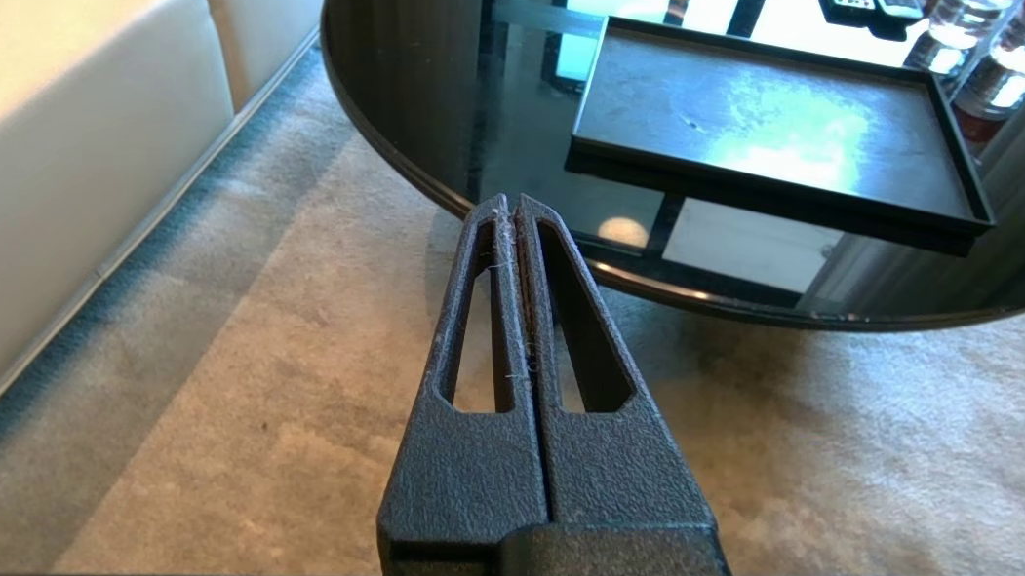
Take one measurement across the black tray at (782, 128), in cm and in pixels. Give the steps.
Actual size ≈ 35.4 cm
Edges: (586, 86), (974, 171)
Size in the image = √((974 - 586)² + (171 - 86)²) = 397 px
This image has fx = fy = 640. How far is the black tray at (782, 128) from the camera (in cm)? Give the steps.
Depth = focal length × actual size / size in the image = 640 × 35.4 / 397 = 57.1 cm
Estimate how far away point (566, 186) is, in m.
0.550
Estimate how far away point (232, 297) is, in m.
1.010
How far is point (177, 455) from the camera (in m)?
0.831
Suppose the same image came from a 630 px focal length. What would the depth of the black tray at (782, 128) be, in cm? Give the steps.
Depth = focal length × actual size / size in the image = 630 × 35.4 / 397 = 56.2 cm
